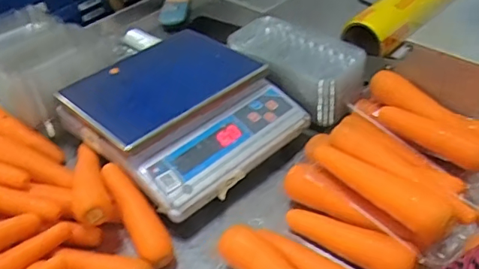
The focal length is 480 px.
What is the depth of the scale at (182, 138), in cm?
75.9
